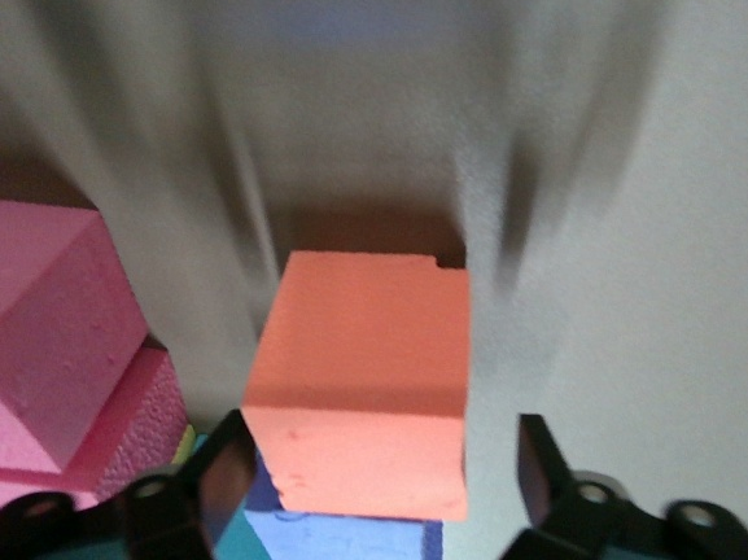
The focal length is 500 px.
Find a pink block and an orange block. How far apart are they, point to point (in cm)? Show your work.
Pink block: at (73, 327), depth ~ 15.7 cm
Orange block: at (355, 401), depth ~ 12.3 cm
Difference in the image plane ~ 9.4 cm
Depth difference = 15.7 - 12.3 = 3.4 cm
Total distance = sqrt(difference in the image plane**2 + depth difference**2) = sqrt(9.4**2 + 3.4**2) = 10.0 cm
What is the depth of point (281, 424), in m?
0.126
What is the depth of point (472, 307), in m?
0.180
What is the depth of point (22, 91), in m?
0.135
